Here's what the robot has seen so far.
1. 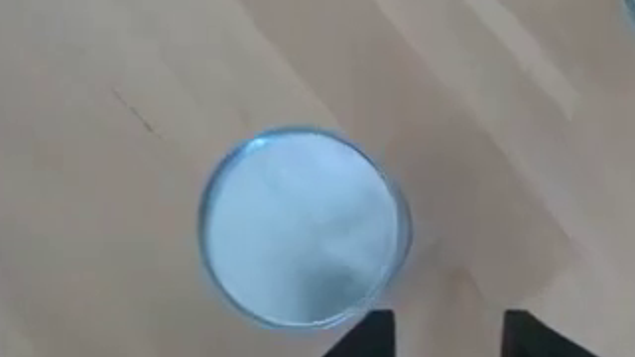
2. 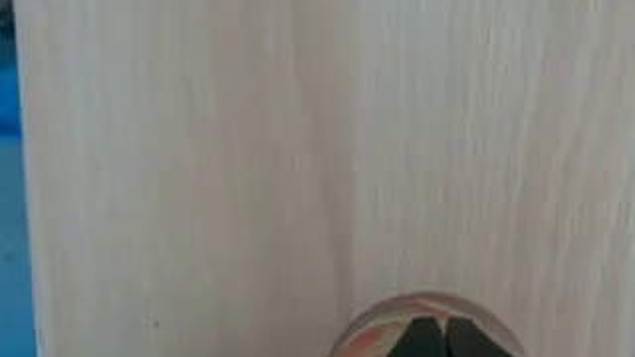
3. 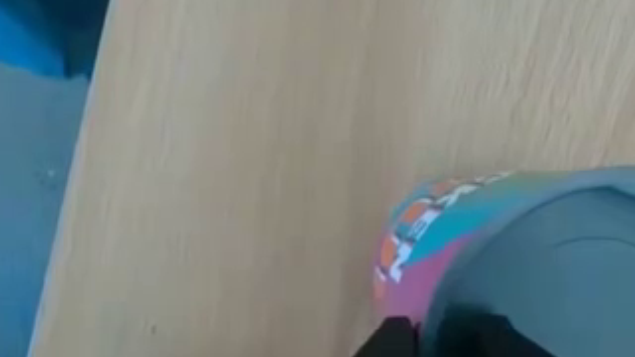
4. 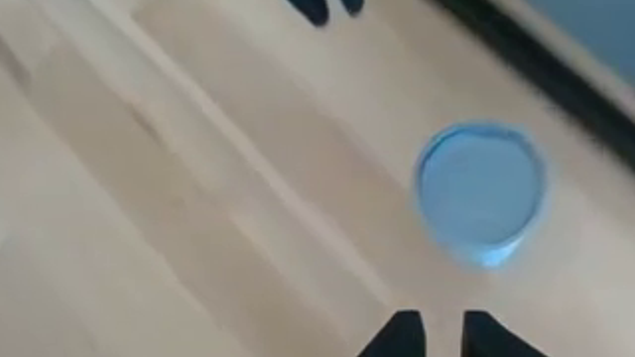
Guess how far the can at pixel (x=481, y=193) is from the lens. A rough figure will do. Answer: 309 mm
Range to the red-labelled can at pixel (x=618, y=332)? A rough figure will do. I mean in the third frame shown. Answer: 109 mm
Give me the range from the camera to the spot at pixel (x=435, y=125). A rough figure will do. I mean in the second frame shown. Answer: 193 mm
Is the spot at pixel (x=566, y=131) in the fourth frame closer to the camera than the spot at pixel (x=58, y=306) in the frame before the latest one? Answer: no
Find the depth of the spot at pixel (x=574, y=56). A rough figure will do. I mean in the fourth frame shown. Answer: 381 mm
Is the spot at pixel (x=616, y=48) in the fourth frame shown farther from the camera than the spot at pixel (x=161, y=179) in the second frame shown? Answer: yes
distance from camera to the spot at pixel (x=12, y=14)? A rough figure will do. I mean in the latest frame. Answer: 511 mm
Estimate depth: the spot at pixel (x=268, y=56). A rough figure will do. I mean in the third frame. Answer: 207 mm
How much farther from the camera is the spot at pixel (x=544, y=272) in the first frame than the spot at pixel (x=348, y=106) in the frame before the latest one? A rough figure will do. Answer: 88 mm
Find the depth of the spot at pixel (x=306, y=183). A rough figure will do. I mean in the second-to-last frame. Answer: 202 mm
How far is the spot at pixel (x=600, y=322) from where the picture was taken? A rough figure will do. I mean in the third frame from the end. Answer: 190 mm
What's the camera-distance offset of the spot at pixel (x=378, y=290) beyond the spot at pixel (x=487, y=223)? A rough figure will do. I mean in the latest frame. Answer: 85 mm
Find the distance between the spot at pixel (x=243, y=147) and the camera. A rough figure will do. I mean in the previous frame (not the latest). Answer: 208 mm
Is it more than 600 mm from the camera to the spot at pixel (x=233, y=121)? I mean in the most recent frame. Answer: no
